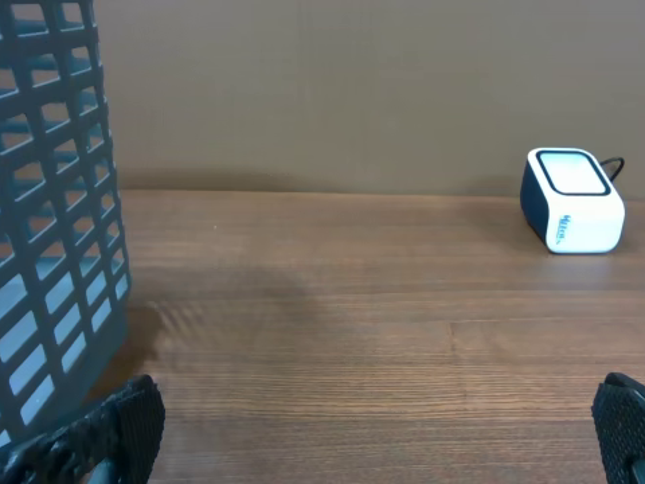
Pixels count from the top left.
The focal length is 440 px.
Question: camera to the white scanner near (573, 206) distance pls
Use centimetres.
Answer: Approx. 47.5cm

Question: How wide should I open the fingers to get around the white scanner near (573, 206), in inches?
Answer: Approx. 4.5in

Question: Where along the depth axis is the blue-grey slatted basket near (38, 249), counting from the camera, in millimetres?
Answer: Approx. 221mm

